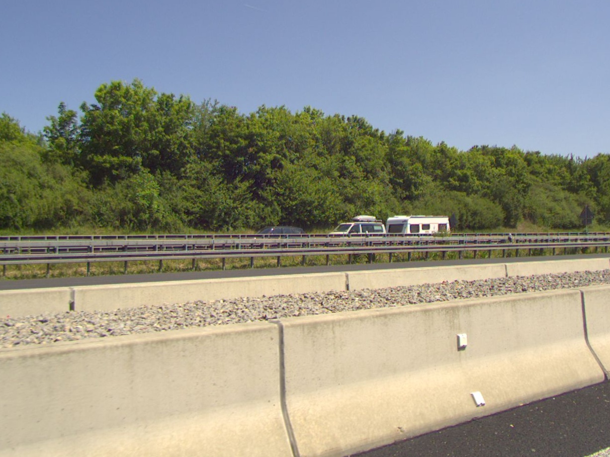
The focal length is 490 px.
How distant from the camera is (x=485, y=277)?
23.9 feet

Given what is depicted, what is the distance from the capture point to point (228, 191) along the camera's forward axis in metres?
44.3

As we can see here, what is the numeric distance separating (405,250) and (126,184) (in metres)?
25.0

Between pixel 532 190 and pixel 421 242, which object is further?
pixel 532 190

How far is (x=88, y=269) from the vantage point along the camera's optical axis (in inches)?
669

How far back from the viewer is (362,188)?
177 feet

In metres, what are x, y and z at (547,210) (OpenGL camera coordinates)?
(34.18, 2.52, -72.36)

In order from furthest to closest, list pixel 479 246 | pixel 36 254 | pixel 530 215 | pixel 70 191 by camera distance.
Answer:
pixel 530 215, pixel 70 191, pixel 479 246, pixel 36 254

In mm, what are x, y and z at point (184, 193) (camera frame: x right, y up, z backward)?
(-10639, 2979, -42457)

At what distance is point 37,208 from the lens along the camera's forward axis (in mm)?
35698

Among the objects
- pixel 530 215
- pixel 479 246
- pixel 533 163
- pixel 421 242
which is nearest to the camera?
pixel 421 242

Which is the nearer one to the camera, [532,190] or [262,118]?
[262,118]

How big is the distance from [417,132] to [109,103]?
142ft

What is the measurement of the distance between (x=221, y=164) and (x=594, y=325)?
4317 centimetres

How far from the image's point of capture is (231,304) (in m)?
4.76

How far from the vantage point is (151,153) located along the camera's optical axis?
4391 centimetres

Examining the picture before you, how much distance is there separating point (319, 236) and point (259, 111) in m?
29.0

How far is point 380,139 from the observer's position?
68269mm

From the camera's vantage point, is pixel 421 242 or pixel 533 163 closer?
pixel 421 242

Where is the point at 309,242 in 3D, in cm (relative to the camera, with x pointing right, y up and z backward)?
(19, -69, -2573)

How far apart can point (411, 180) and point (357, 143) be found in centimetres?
823

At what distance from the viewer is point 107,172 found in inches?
1622

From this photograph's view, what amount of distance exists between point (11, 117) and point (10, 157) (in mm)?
8624
